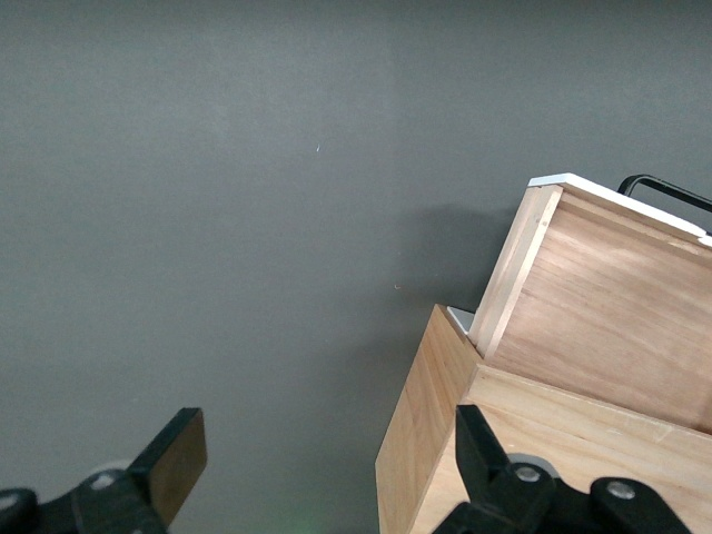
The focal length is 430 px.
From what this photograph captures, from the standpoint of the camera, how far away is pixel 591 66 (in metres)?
0.524

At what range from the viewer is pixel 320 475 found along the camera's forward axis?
639 mm

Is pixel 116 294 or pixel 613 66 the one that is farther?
pixel 116 294

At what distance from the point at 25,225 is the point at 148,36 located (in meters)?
0.293

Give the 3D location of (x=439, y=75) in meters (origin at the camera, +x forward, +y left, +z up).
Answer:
(0.526, -0.099, 0.241)

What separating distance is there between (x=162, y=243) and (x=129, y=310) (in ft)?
0.355

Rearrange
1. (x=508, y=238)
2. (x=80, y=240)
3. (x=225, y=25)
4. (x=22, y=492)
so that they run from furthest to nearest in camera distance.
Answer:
(x=80, y=240), (x=225, y=25), (x=508, y=238), (x=22, y=492)

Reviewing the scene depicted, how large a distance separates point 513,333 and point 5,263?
0.653 meters

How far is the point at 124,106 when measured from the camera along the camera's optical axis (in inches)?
20.89

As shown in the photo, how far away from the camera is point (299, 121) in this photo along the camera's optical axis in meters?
0.535

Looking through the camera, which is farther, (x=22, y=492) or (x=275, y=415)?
(x=275, y=415)

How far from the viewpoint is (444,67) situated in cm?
52.4

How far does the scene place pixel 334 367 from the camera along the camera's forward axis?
604mm

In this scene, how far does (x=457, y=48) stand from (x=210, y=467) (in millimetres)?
666

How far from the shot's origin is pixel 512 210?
56.0cm

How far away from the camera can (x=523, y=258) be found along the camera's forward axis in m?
0.404

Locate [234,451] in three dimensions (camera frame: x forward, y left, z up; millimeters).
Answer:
(630, 184, -264)
